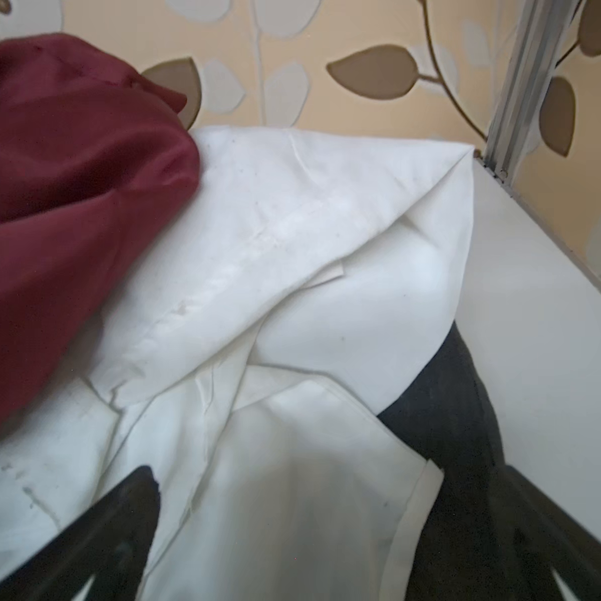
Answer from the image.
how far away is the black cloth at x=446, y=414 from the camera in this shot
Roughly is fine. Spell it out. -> Eighteen centimetres
